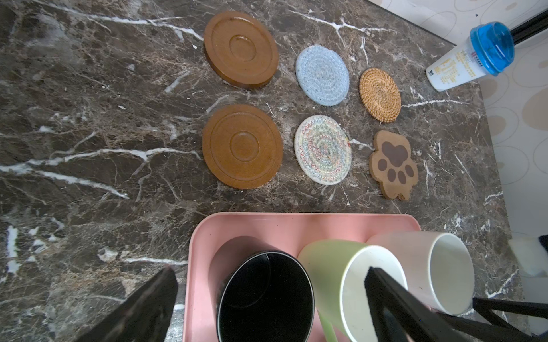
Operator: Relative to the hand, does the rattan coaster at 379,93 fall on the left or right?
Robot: Right
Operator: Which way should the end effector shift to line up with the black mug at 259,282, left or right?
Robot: Left
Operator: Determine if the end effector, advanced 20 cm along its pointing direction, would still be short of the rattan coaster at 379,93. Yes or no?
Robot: Yes
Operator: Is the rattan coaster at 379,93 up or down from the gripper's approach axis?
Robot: Up
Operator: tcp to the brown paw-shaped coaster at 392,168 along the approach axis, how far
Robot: 25.4 cm
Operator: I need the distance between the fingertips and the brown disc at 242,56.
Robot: 28.1 cm
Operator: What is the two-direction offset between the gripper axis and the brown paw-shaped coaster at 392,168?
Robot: 22.3 cm to the right, then 6.7 cm down
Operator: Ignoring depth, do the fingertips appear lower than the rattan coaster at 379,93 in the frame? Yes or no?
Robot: Yes
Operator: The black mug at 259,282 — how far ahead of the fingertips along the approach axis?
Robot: 8.8 cm
